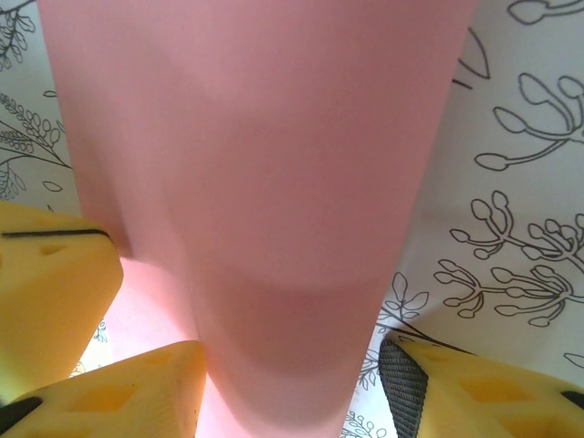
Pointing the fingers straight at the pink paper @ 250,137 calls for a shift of 0.9 cm to the left and 5.8 cm up.
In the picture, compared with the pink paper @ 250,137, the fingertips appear lower.
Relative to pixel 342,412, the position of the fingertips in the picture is higher.
